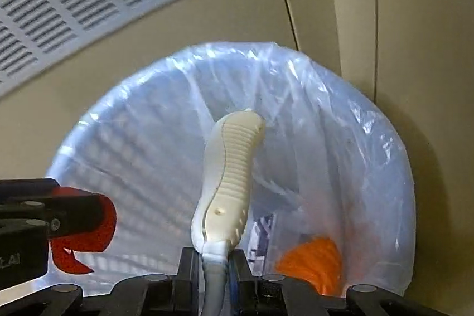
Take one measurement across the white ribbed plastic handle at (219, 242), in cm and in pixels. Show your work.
Actual size ≈ 1.6 cm
Edge pixels: (191, 237), (237, 246)
Size in pixels = √((237 - 191)² + (246 - 237)²) = 47 px
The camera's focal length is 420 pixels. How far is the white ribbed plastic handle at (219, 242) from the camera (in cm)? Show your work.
Distance = focal length × actual size / size in pixels = 420 × 1.6 / 47 = 14.3 cm
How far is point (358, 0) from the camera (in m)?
0.281
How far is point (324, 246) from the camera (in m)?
0.338
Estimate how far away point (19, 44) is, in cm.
28.0
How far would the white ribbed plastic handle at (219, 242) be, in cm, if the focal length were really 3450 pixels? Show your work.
Distance = focal length × actual size / size in pixels = 3450 × 1.6 / 47 = 117.4 cm
